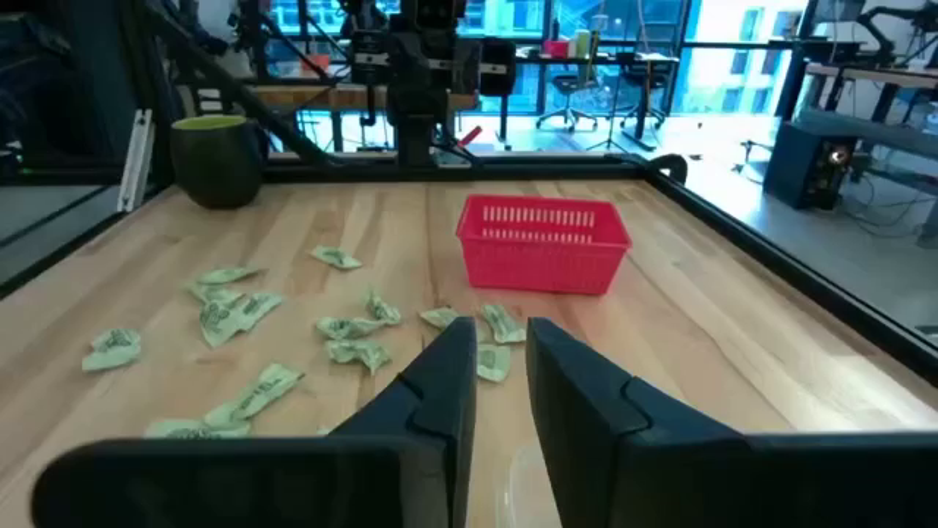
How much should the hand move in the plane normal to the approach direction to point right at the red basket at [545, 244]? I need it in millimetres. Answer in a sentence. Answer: In the gripper frame, pointing the fingers straight at the red basket at [545, 244] calls for a shift of 56 mm to the right and 73 mm down.
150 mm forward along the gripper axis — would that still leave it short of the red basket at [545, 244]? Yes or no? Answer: Yes.
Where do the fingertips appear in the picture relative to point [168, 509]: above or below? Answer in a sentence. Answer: The fingertips appear above point [168, 509] in the picture.
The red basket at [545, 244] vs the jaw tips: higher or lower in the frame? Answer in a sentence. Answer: In the frame, the red basket at [545, 244] appears higher than the jaw tips.
